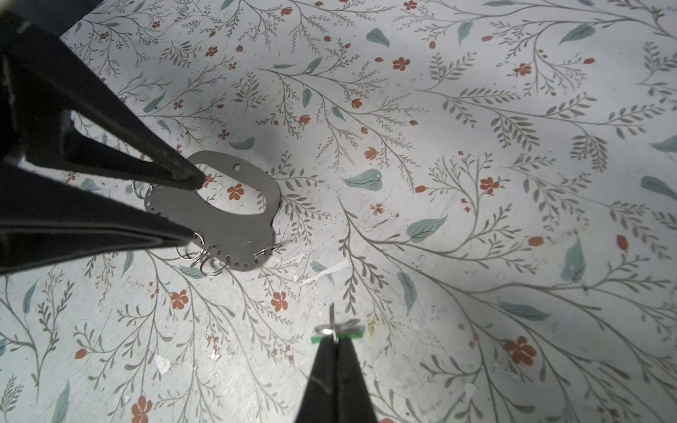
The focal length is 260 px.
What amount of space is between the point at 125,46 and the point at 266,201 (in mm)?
341

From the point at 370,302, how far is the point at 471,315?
67mm

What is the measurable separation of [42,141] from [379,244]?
0.20m

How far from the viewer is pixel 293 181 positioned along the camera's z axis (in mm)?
239

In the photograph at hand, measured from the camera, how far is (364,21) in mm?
291

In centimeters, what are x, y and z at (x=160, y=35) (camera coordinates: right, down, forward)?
(-24.8, -23.0, 35.7)

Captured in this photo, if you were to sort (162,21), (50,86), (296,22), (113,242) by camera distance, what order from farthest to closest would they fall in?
(162,21) → (296,22) → (113,242) → (50,86)

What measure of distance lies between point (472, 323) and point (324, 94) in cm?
22.6

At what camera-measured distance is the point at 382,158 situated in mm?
229

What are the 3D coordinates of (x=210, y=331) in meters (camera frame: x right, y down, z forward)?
(-0.099, 0.087, 0.208)

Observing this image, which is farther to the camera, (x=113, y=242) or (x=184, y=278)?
(x=184, y=278)

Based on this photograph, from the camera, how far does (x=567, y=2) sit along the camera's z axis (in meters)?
0.25

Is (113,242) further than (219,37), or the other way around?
(219,37)

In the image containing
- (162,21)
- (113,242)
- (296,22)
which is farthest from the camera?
(162,21)

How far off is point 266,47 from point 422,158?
22.6 centimetres

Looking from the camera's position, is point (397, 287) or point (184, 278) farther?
point (184, 278)

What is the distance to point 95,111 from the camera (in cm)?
10.7

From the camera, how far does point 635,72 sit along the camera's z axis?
0.693 ft

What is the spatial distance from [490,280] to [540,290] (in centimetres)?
3.0

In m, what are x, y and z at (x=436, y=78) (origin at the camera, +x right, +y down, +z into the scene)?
(0.093, -0.118, 0.246)

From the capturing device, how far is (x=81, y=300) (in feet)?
0.78

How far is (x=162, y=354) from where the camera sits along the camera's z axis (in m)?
0.21

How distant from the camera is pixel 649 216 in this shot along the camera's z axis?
17.7 cm
